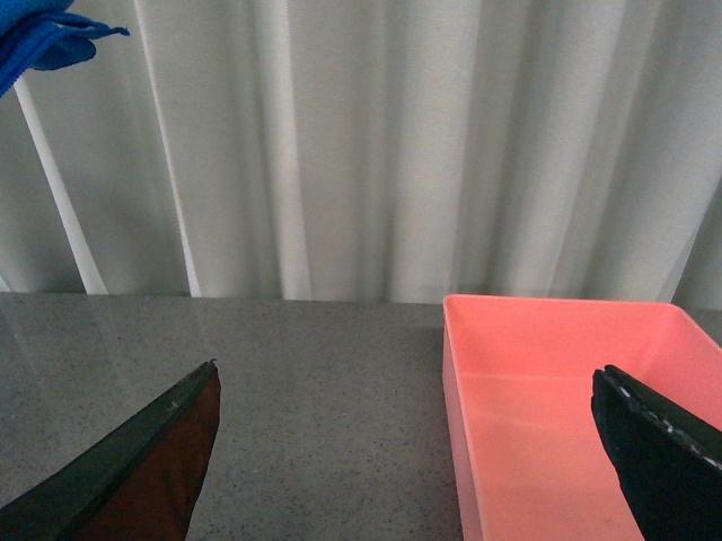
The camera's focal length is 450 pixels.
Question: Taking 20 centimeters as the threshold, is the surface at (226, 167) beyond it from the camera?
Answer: yes

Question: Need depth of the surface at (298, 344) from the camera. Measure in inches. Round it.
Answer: That's 23 inches.

